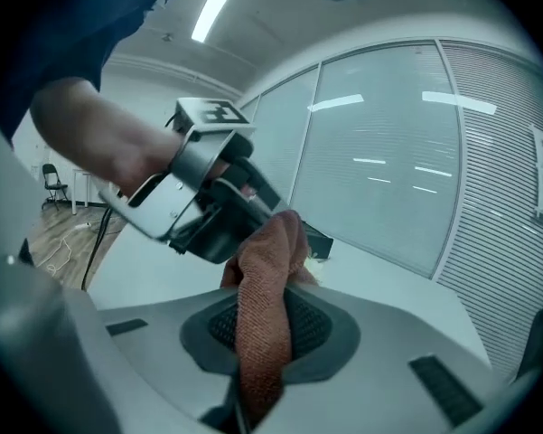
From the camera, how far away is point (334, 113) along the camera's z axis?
84.3cm

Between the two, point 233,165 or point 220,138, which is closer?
point 220,138

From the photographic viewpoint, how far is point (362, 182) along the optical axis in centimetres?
72.3

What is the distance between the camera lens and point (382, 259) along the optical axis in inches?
22.70

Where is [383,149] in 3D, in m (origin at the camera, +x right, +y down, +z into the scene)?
(0.654, -0.391, 0.614)

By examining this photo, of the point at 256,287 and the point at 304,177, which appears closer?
the point at 256,287

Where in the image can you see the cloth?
[267, 256]

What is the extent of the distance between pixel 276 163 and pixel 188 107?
4.361 feet

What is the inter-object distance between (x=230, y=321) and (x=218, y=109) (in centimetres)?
17.5

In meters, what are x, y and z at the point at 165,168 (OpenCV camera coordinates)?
(-0.083, -0.038, 0.088)

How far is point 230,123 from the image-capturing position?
10.8cm

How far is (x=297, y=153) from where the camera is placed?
112.2 cm

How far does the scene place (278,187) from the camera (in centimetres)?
129.1

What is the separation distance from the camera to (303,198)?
1.067 m

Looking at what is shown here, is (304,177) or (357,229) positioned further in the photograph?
(304,177)

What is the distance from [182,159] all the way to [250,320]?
11.5 centimetres

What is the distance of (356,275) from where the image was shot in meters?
0.386

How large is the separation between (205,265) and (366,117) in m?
1.159
